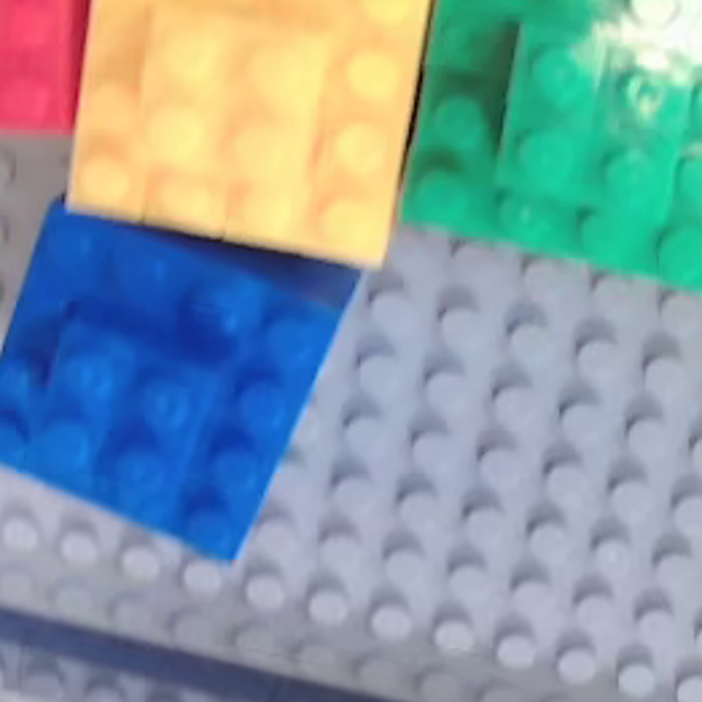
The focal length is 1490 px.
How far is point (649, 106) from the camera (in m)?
0.12
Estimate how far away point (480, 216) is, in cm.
13.7
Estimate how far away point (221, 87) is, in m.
0.13
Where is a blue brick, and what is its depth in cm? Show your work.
Pixel: (160, 361)
Endpoints: (16, 306), (296, 418)
Apparent size = sqrt((296 - 16)**2 + (418 - 306)**2) = 302 px
Actual size ~ 3.1 cm
Distance from the camera = focal length * actual size / apparent size = 1490 * 3.1 / 302 = 15.3 cm
